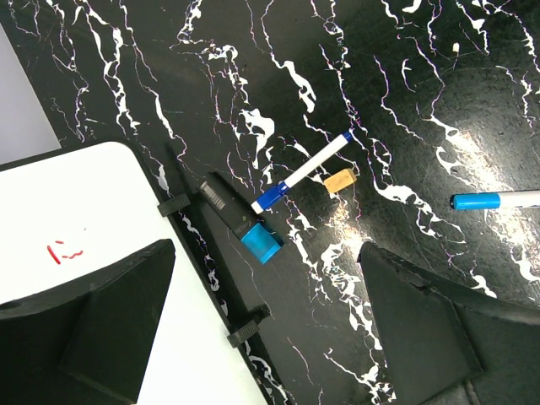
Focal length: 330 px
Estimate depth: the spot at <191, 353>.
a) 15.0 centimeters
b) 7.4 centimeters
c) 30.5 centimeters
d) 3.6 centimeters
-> c
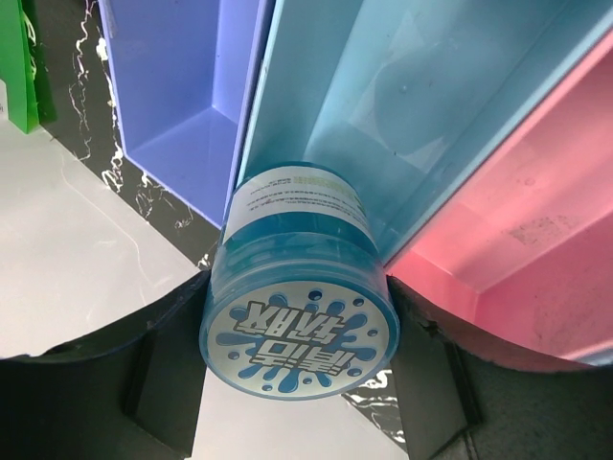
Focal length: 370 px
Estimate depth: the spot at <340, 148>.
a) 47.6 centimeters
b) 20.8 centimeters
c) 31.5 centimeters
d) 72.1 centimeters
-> b
